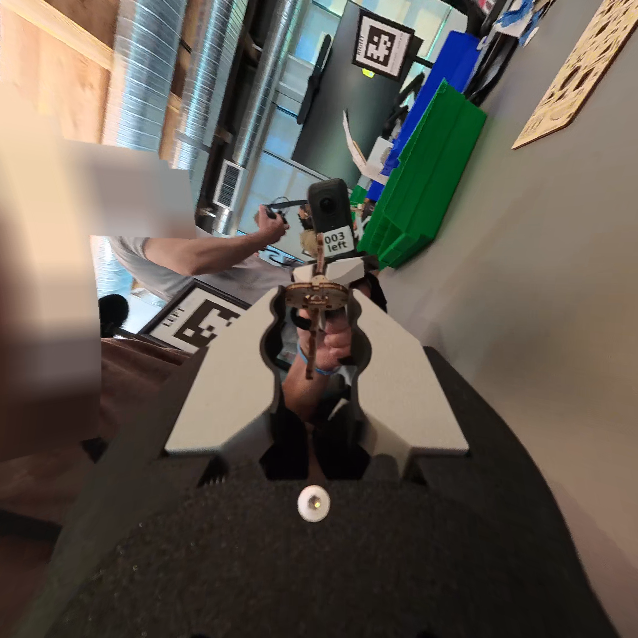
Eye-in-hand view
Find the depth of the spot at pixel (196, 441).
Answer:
~64 mm
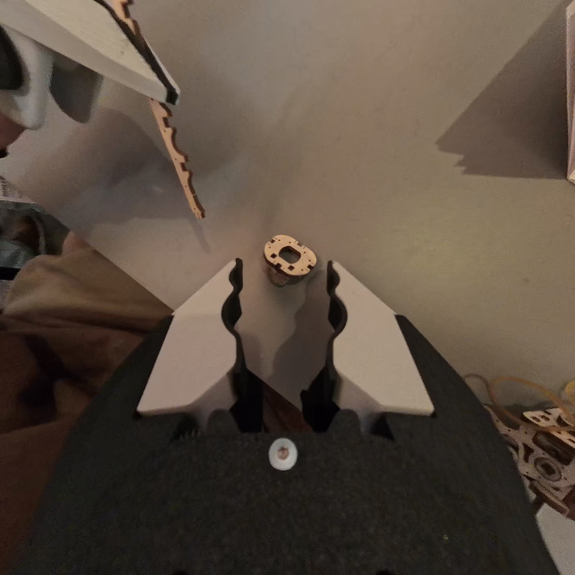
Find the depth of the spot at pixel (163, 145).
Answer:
~194 mm
